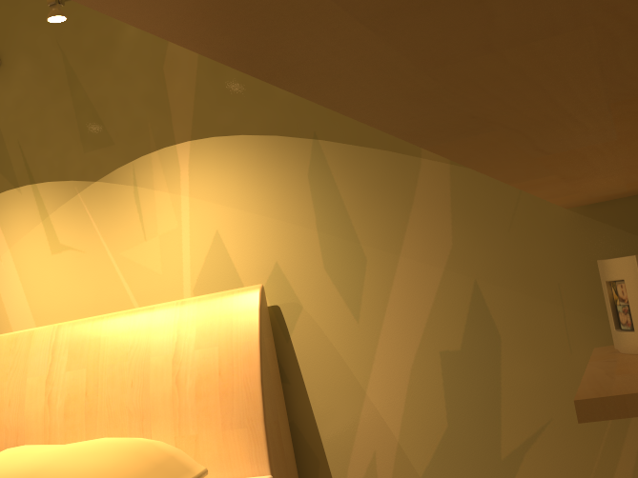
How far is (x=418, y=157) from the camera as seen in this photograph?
232 centimetres

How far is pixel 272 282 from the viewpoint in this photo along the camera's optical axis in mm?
2468

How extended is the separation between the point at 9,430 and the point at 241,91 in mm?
1264

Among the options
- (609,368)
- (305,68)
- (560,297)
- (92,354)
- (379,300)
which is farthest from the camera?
(92,354)

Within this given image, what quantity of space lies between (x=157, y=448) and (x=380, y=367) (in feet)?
2.13

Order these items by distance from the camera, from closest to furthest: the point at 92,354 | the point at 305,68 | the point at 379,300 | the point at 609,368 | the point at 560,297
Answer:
the point at 305,68, the point at 609,368, the point at 560,297, the point at 379,300, the point at 92,354

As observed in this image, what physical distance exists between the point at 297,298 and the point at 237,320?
0.18m

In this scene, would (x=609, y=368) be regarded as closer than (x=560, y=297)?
Yes

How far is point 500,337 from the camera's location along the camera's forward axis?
2240 millimetres

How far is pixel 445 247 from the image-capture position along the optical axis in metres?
2.29

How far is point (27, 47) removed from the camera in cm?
277

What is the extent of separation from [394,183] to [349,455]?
0.78 metres

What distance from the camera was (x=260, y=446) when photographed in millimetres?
2259

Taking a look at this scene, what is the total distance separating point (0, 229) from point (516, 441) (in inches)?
70.3

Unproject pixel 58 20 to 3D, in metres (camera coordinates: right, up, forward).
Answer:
(-0.66, 0.56, 2.14)

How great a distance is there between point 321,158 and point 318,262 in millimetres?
296

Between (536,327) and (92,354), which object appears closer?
(536,327)

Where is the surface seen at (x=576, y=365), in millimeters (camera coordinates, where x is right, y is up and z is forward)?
(657, -323, 2171)

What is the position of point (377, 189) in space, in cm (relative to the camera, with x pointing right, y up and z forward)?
(16, 14, 236)

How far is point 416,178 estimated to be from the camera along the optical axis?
2.32 meters

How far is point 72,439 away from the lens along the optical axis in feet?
8.16

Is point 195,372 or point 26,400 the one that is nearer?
point 195,372

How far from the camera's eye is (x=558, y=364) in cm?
219
